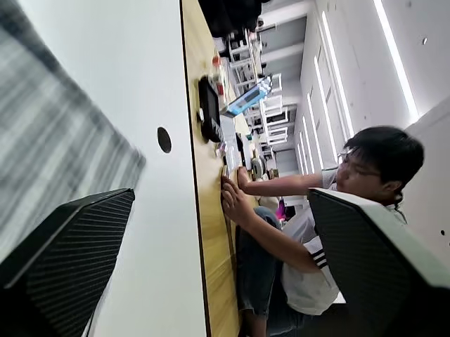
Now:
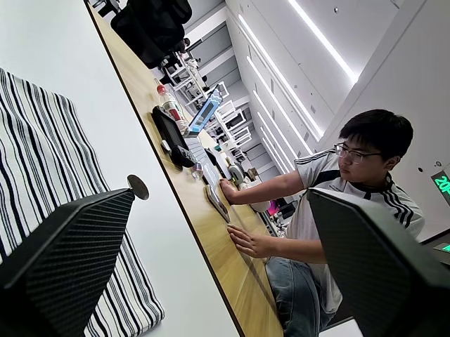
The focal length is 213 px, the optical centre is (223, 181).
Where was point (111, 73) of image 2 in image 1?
[176, 31]
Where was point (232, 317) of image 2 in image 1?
[202, 283]
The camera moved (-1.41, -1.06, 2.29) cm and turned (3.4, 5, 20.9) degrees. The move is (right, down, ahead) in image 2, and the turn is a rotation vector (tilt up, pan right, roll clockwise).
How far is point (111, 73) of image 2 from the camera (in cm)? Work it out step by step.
Same point in image 1: (176, 31)
Lens distortion: small
With the camera's turn undone = (176, 31) rotated by (-3.4, -5, -20.9) degrees = (110, 74)
Shift in x = 110 - 111 = -1 px, too small to triangulate
Depth by eye ≈ 50.7 cm
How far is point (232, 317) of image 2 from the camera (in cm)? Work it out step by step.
Same point in image 1: (202, 283)
Lens distortion: small
With the camera's turn undone = (202, 283) rotated by (-3.4, -5, -20.9) degrees = (224, 304)
Shift in y = 304 - 317 = -13 px
Pixels from centre = 304 - 181 = 123 px
Depth = (focal length * move down - pixels from centre * move ahead) / shift = (213 * (-1.06) - 123 * 2.29) / (-13) = (-225.78 - 281.67) / (-13) = -507.45 / (-13) = 39.0 cm
